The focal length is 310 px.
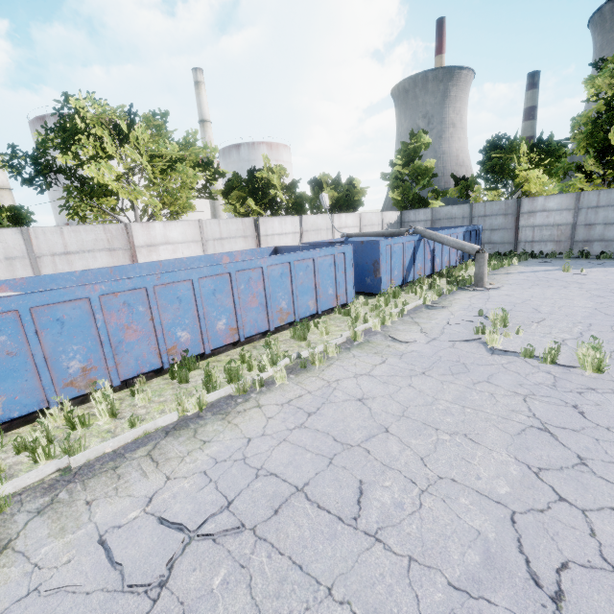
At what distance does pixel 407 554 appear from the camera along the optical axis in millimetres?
2828

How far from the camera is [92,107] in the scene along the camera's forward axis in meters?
12.8

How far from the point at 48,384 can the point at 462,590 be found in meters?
6.61

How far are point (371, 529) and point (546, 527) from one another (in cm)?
167

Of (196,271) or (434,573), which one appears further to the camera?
(196,271)

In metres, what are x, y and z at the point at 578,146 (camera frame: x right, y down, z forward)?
(16.44, -9.75, 18.62)

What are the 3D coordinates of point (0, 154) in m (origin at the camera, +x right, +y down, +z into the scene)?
(-13.00, -6.45, 13.02)

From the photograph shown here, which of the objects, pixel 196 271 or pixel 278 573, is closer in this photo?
pixel 278 573

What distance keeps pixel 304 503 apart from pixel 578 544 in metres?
2.58

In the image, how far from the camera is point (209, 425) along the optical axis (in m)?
5.01

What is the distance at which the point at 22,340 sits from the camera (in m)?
5.15

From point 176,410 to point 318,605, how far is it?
3714mm

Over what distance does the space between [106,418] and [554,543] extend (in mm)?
6355

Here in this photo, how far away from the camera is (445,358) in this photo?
6.69 metres

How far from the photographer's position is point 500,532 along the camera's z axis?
296cm

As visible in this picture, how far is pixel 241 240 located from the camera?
15734 millimetres

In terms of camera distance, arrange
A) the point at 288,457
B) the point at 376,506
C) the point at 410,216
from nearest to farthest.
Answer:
the point at 376,506, the point at 288,457, the point at 410,216

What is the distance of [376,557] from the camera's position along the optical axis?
9.27ft

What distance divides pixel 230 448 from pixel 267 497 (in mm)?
1088

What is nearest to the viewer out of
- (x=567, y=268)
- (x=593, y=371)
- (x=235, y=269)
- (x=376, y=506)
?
(x=376, y=506)

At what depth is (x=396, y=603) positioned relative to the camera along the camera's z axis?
97.4 inches

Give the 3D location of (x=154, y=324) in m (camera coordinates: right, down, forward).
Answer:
(-3.25, 0.38, 6.55)

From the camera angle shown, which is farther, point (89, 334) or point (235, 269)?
point (235, 269)
